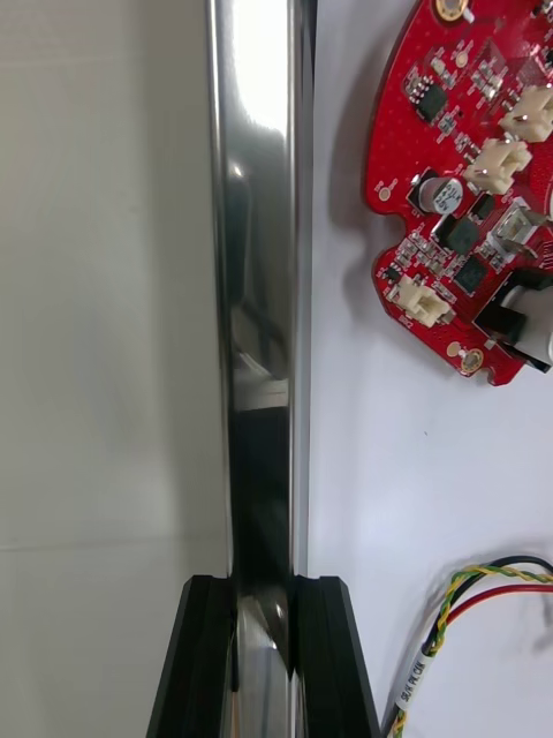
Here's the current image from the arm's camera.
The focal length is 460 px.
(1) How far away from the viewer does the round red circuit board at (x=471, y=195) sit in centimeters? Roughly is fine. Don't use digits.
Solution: Ten centimetres.
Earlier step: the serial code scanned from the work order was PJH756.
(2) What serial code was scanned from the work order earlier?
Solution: The serial code scanned from the work order was PJH756.
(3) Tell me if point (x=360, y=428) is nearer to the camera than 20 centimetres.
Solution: Yes.
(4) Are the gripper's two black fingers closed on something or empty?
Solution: They look empty, with nothing plainly held between them.
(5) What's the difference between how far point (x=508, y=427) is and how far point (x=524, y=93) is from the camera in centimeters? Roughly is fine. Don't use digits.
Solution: Four centimetres.
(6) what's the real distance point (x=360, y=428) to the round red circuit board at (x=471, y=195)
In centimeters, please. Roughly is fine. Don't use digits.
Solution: Six centimetres.
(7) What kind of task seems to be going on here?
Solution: It looks like an electronics assembly or wiring task, though the exact step isn't clear.
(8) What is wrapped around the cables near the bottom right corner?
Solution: A white label with black printing is wrapped around the cables.
